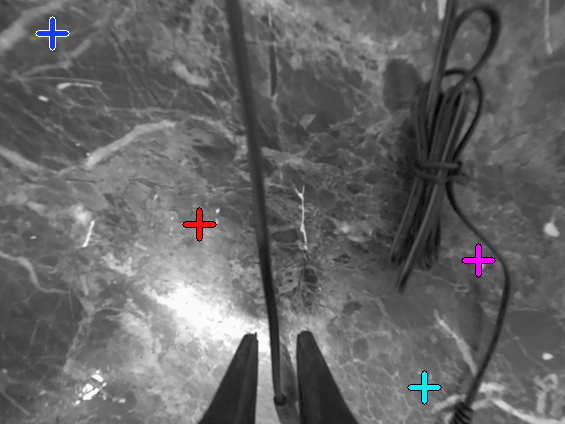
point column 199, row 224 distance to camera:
102 mm.
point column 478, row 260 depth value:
104 mm.
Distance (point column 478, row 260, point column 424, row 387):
62 mm.
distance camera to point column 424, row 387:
115 mm.
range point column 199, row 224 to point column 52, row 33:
88 mm.
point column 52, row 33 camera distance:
89 mm.
